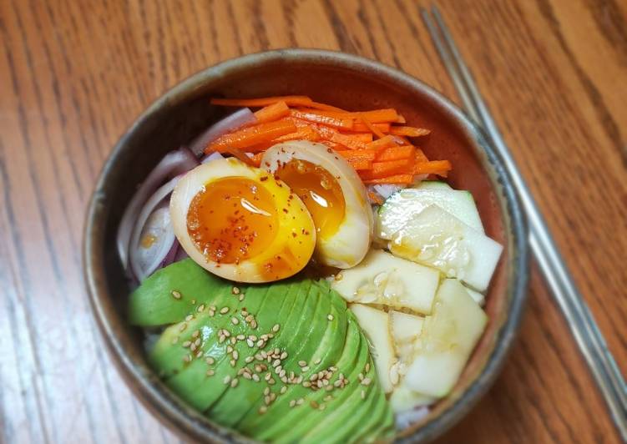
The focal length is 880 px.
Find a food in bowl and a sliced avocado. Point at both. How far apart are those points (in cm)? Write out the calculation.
Food in bowl: pixel (308, 273), depth ≈ 33.9 cm
Sliced avocado: pixel (319, 355), depth ≈ 31.3 cm
Gap across the image ≈ 2.8 cm
Depth gap = 33.9 - 31.3 = 2.6 cm
Distance = sqrt(gap across the image^2 + depth gap^2) = sqrt(2.8^2 + 2.6^2) = 3.8 cm
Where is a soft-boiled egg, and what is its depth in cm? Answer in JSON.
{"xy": [241, 223], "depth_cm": 32.7}
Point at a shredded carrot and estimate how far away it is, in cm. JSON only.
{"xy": [334, 135], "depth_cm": 34.7}
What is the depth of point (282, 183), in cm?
33.3
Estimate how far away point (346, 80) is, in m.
0.34
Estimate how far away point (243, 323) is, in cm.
31.1
